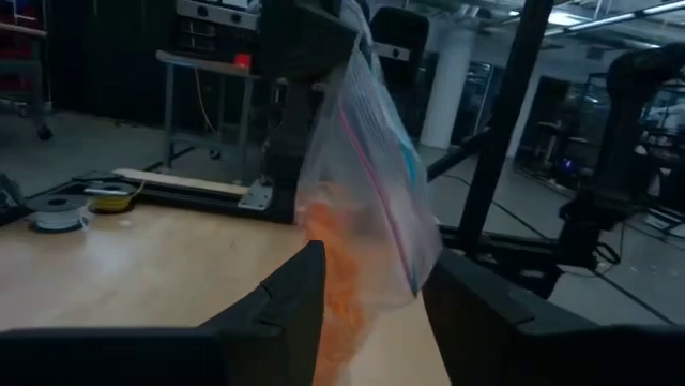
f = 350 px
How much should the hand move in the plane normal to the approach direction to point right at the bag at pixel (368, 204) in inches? Left 0.1 inches, then up 0.6 inches
